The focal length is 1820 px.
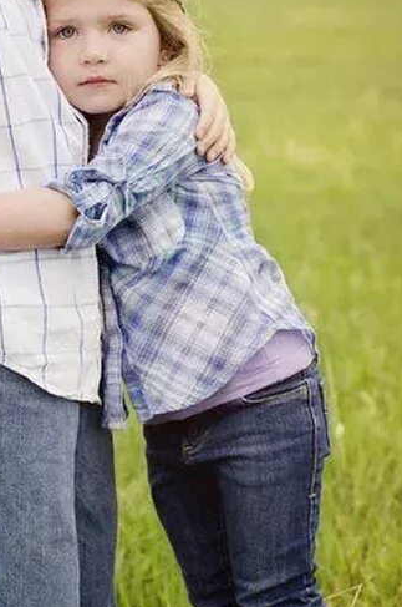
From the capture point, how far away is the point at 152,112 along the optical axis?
104 inches

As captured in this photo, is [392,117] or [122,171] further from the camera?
[392,117]

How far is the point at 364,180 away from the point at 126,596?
5051 millimetres

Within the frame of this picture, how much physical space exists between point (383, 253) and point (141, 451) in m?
2.21

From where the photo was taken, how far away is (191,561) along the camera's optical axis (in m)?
2.83

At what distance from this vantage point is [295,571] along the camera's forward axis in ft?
8.96

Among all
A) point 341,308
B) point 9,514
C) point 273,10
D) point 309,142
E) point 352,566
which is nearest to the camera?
point 9,514

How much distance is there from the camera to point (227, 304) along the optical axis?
2673mm

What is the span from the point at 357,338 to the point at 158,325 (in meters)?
2.76

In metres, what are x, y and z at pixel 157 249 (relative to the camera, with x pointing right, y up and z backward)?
(-0.06, 0.08, -2.66)

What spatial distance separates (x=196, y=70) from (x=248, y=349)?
0.44 metres

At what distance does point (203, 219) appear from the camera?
8.90ft

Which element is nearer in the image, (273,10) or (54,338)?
(54,338)

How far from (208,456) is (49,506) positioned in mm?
267

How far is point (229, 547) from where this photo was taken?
2.74 metres

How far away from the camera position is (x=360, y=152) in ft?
30.2

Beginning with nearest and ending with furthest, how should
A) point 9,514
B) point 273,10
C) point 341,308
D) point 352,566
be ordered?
point 9,514 → point 352,566 → point 341,308 → point 273,10

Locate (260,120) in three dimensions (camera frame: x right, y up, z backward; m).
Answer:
(0.33, 1.01, -10.10)

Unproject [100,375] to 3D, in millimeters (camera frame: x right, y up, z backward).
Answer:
(-147, -105, -2658)

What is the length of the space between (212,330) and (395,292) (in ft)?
11.1

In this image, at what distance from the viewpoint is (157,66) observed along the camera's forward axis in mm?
2739

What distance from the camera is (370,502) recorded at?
407cm

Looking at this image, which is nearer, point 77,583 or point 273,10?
point 77,583
